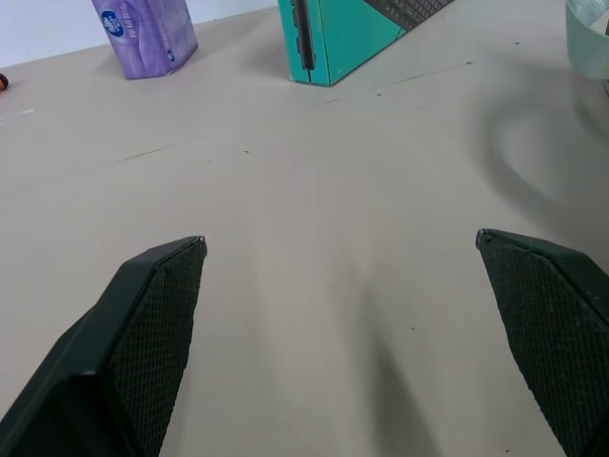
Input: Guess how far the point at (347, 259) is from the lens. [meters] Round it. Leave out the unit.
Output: 0.19
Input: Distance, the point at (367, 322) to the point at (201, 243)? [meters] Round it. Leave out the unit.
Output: 0.09
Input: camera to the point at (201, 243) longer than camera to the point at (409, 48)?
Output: No
